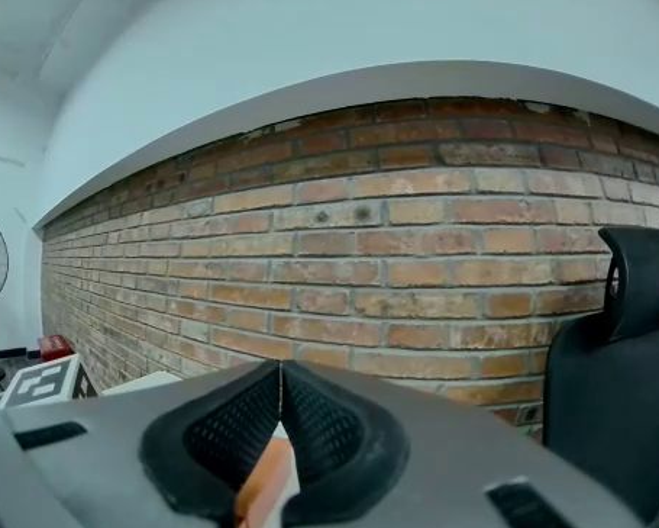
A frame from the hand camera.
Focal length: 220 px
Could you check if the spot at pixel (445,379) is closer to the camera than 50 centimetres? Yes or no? Yes.
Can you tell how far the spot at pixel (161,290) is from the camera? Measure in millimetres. 542 millimetres or so.
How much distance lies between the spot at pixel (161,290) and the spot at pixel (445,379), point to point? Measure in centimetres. Around 75 centimetres, point to point.
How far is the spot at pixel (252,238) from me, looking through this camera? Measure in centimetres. I'd estimate 48 centimetres.
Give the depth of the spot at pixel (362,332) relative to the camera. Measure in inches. It's about 17 inches away.
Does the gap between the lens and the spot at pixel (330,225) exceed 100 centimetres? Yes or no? No.
